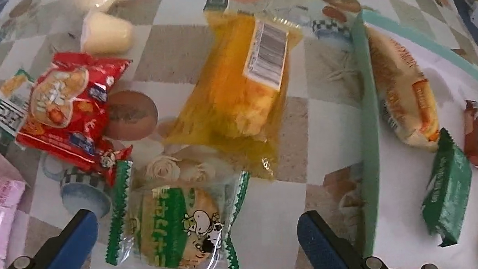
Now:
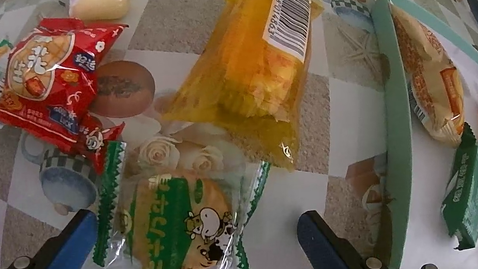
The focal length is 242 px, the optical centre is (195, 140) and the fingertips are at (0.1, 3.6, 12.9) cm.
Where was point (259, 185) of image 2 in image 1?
[241, 191]
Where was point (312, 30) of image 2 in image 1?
[291, 58]
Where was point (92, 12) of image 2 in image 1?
[100, 47]
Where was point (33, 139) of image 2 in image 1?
[53, 159]
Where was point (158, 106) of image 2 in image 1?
[161, 130]
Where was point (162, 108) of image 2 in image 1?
[164, 132]
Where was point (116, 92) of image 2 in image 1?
[125, 118]
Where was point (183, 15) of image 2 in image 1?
[180, 48]
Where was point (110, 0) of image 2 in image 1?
[116, 37]
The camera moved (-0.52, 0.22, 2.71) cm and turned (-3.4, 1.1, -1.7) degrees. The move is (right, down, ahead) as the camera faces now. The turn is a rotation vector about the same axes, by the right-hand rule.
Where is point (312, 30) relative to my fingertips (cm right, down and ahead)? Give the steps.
Match in image 1: (291, 58)
Lens distortion: too large to triangulate
Estimated depth: about 14.3 cm
Right of the camera: about 8.3 cm
Down from the camera: about -7.8 cm
From the fingertips = (right, down, depth) - fingertips = (8.3, -7.8, 14.3) - (0.1, 3.6, 12.9) = (8.2, -11.4, 1.4) cm
Between the fingers? no
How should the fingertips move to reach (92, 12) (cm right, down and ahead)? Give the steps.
Match in image 1: (100, 47)
Lens distortion: too large to triangulate
Estimated depth: about 13.8 cm
Right of the camera: about -7.1 cm
Down from the camera: about -8.8 cm
From the fingertips = (right, down, depth) - fingertips = (-7.1, -8.8, 13.8) - (0.1, 3.6, 12.9) = (-7.2, -12.4, 0.9) cm
Between the fingers? no
